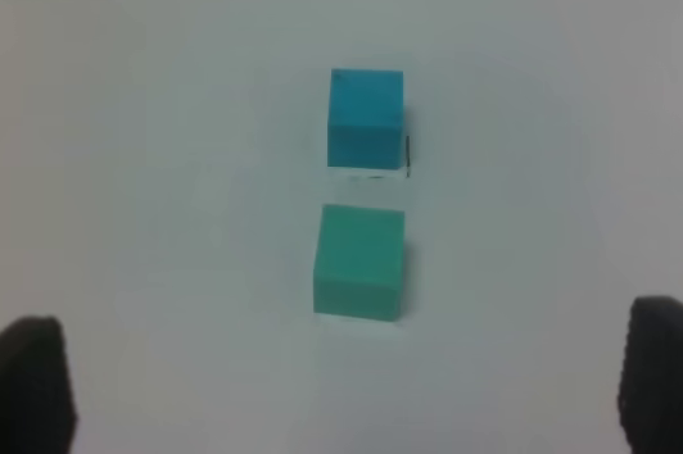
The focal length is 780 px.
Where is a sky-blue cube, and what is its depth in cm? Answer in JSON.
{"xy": [366, 113], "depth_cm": 41.7}
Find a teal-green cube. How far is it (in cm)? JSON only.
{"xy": [360, 252], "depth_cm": 37.0}
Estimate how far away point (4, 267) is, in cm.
40.3
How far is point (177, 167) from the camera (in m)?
0.44
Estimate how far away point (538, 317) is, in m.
0.39
